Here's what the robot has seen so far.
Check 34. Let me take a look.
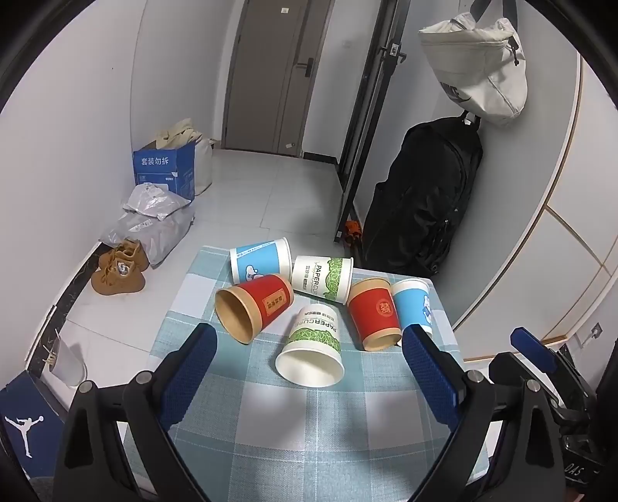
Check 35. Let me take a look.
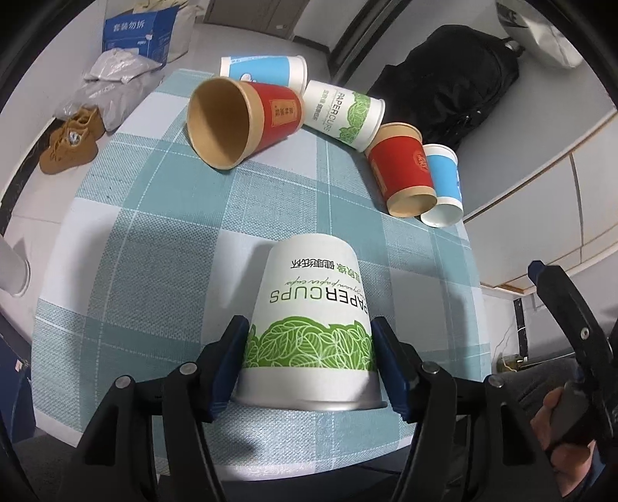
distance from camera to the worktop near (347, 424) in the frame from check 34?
~20.8 centimetres
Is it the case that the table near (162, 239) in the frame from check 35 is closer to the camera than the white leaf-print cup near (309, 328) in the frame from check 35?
no
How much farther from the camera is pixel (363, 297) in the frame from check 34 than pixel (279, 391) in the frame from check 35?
22.1 centimetres
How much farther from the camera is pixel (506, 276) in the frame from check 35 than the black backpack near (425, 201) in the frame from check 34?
33.3 centimetres
